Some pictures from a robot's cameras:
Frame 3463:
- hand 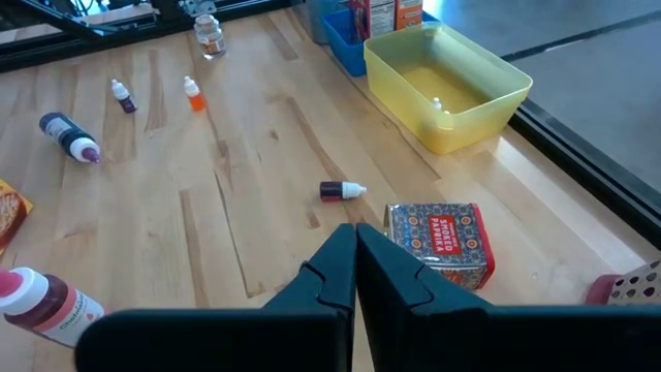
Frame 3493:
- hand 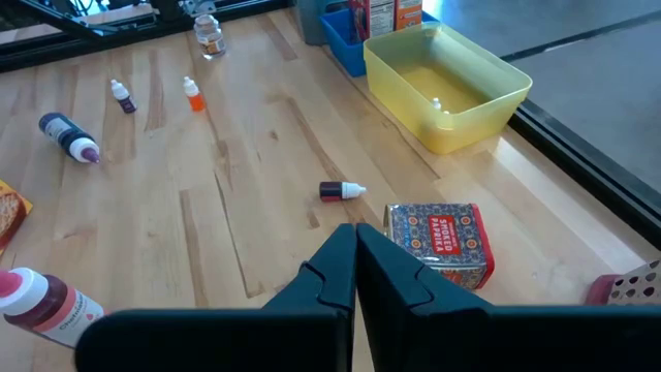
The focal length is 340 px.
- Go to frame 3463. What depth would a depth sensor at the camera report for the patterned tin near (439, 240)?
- 276 millimeters.
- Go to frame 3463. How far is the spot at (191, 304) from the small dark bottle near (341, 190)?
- 177 millimeters.
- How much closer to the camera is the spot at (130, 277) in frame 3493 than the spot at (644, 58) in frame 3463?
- 1546 millimeters.
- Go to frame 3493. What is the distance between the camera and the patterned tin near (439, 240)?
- 276 millimeters.
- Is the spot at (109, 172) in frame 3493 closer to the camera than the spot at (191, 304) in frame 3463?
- No.
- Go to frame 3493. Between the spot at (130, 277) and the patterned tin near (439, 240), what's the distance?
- 286 millimeters.
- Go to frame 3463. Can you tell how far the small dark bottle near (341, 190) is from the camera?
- 352 millimeters.
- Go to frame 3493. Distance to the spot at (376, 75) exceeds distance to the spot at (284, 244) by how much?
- 114 millimeters.
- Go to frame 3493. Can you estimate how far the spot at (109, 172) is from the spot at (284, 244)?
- 250 millimeters.
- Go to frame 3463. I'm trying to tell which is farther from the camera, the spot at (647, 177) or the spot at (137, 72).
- The spot at (647, 177).
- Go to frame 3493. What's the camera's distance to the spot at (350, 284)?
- 68 millimeters.
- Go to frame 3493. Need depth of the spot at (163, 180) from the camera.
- 397 millimeters.
